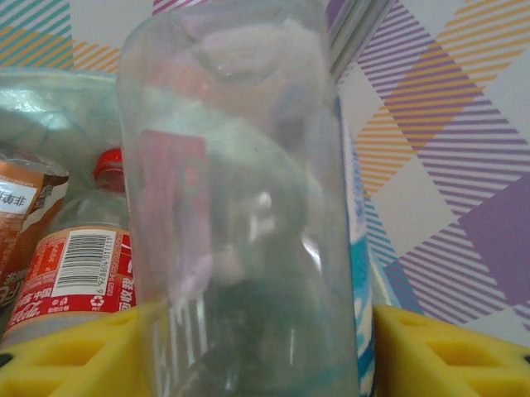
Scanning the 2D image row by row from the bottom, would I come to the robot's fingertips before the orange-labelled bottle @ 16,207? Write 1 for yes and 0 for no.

1.

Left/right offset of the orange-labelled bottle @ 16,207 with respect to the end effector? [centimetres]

Probably 11.3 centimetres to the left.

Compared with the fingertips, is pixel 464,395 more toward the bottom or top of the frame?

Pixel 464,395 is closer to the bottom edge than the fingertips.

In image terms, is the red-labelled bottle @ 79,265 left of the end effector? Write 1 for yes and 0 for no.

1

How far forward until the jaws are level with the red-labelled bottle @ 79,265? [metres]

Close to 0.045 metres.

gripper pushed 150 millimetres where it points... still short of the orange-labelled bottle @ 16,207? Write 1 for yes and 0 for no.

0

